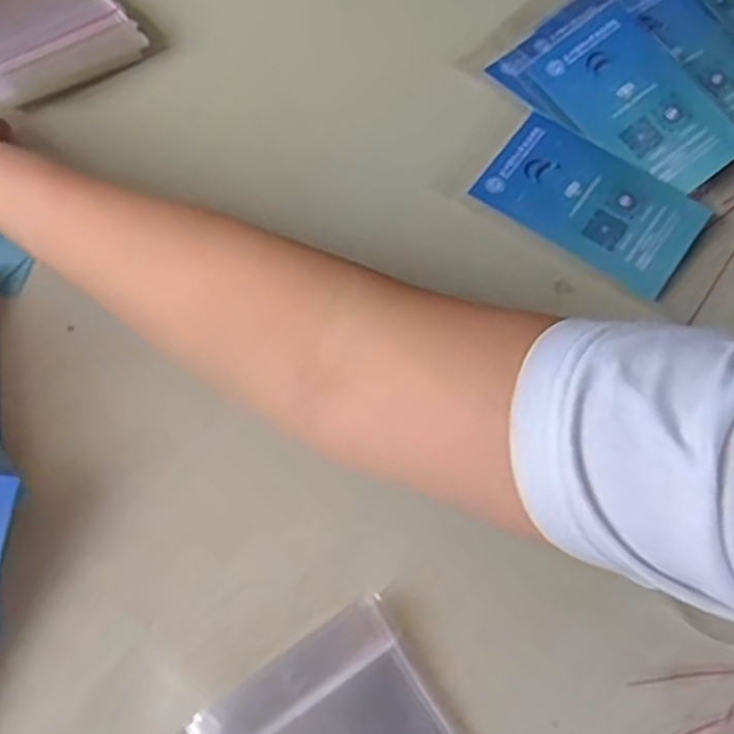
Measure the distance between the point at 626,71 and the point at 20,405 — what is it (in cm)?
41.8

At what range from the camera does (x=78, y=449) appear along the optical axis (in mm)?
434

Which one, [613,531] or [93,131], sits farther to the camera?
[93,131]

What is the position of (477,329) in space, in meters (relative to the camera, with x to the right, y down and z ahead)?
(0.043, -0.014, 0.312)

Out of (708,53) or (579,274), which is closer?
(579,274)

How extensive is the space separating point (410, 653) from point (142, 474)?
15.6cm

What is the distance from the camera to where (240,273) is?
0.34 metres

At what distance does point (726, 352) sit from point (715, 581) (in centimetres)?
7.2

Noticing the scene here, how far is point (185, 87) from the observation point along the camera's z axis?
548 millimetres

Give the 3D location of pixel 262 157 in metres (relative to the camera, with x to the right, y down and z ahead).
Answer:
(-0.066, -0.135, 0.538)

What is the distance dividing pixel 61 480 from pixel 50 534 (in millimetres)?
26

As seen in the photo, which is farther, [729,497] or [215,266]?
[215,266]

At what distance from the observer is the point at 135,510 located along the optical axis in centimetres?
41.9

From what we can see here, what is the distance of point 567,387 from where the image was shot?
10.57 inches

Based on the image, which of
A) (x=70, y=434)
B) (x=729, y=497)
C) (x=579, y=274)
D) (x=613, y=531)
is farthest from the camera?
(x=579, y=274)

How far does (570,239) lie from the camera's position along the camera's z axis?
1.634 feet

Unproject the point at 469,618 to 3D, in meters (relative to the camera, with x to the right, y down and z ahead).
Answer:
(0.051, 0.122, 0.406)

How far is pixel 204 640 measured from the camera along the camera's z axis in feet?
1.33

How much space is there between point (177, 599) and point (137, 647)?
26 mm

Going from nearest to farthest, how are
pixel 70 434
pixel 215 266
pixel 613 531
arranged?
pixel 613 531, pixel 215 266, pixel 70 434

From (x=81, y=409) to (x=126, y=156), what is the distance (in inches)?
7.15

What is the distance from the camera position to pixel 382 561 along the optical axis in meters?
0.41

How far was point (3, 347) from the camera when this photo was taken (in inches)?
18.96
